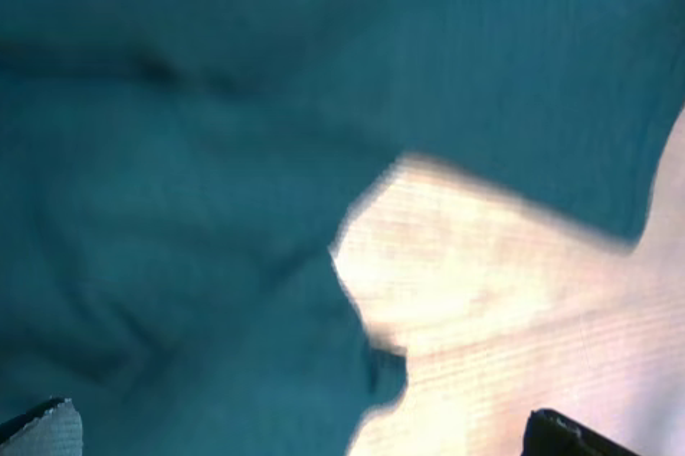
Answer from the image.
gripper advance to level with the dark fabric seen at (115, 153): 4.3 inches
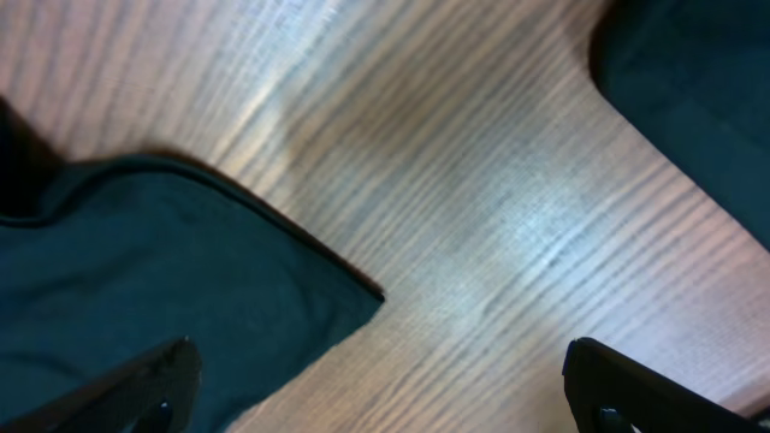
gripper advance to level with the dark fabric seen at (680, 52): 4.0 inches
